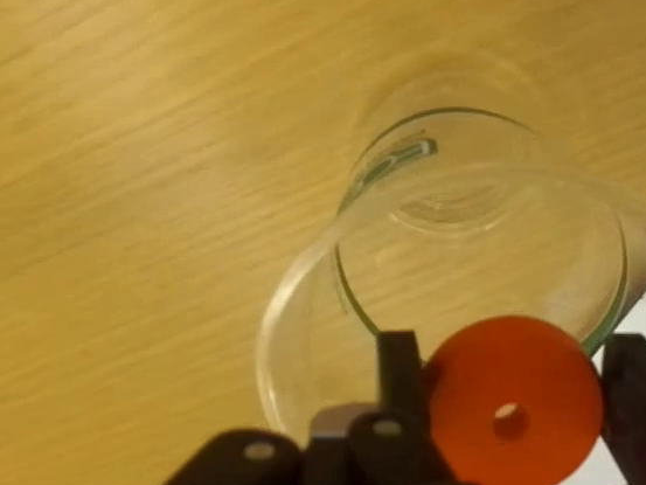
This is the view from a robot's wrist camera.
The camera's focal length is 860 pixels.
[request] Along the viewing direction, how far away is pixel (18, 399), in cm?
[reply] 32.0 centimetres
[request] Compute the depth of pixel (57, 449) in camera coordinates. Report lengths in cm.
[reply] 33.2 centimetres
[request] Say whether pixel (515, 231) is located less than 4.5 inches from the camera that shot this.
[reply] no
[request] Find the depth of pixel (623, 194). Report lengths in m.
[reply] 0.264 metres
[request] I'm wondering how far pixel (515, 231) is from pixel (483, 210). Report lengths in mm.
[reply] 14 millimetres
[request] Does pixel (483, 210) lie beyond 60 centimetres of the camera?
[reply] no
